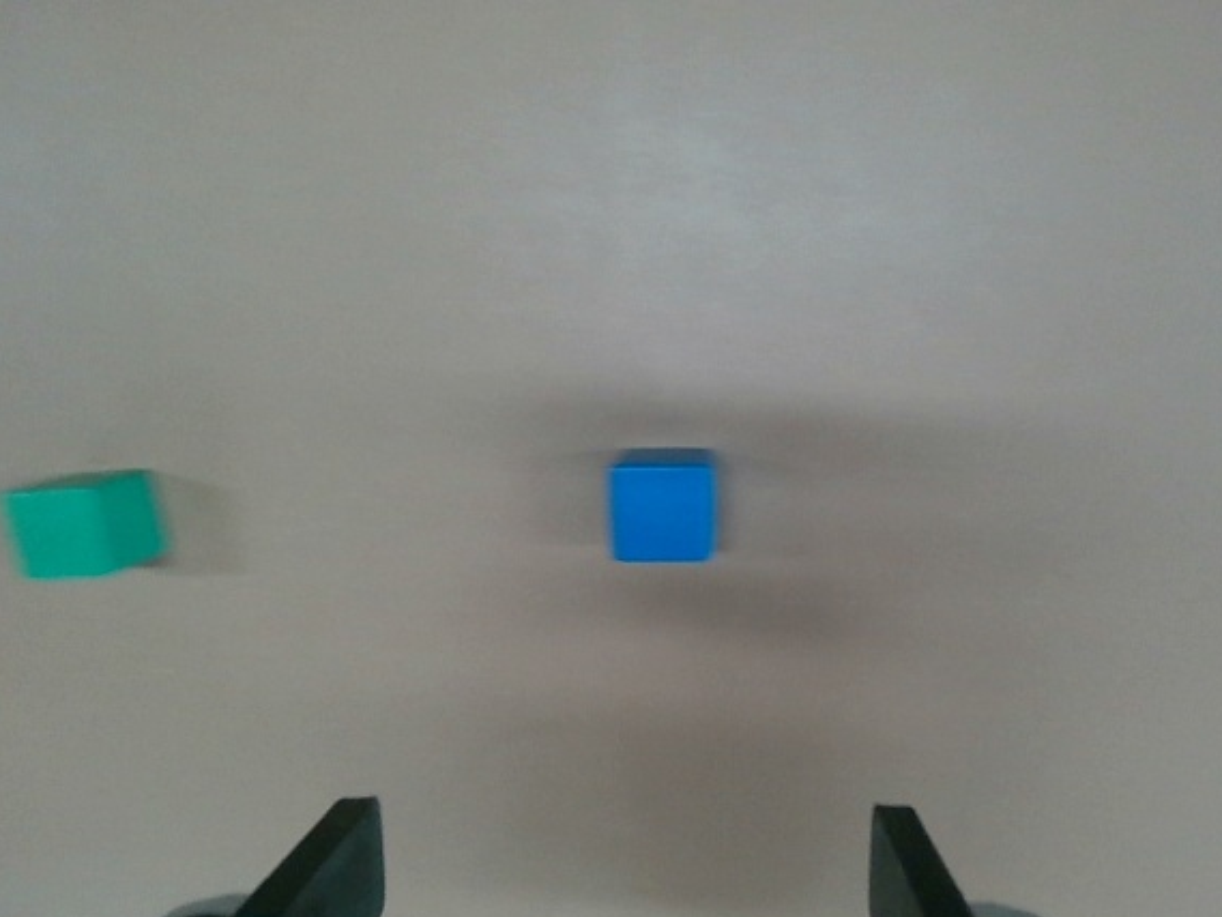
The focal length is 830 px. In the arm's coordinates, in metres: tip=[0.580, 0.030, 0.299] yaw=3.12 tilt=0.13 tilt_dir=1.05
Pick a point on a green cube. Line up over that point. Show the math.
Green cube: at (93, 525)
Going straight down, the gripper lands at: (693, 522)
Error right in the image ≈ -0.312 m
Error up in the image ≈ -0.002 m
Image right, in the arm's axes = (cos(yaw), sin(yaw)) = (cos(3.12), sin(3.12)) = (-1.000, 0.022)
Image up, in the arm's axes = (-sin(yaw), cos(yaw)) = (-0.022, -1.000)
Move = error right · image right + error up · image up = -0.312 · (-1.000, 0.022) + (-0.002) · (-0.022, -1.000) = (0.312, -0.005) m
New position = tip + move = (0.580, 0.030) + (0.312, -0.005) = (0.892, 0.025) m
Length of the move = √(0.312² + (-0.005)²) = 0.312 m
Lined up already (within 0.02 m)? 0.312 ≥ 0.02, so no
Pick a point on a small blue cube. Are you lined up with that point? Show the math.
Small blue cube: at (662, 488)
Going straight down, the gripper lands at: (693, 522)
Error right in the image ≈ -0.014 m
Error up in the image ≈ 0.017 m
Image right, in the arm's axes = (cos(yaw), sin(yaw)) = (cos(3.12), sin(3.12)) = (-1.000, 0.022)
Image up, in the arm's axes = (-sin(yaw), cos(yaw)) = (-0.022, -1.000)
Move = error right · image right + error up · image up = -0.014 · (-1.000, 0.022) + 0.017 · (-0.022, -1.000) = (0.014, -0.017) m
New position = tip + move = (0.580, 0.030) + (0.014, -0.017) = (0.594, 0.013) m
Length of the move = √(0.014² + (-0.017)²) = 0.022 m
Lined up (within 0.02 m)? 0.022 ≥ 0.02, so no
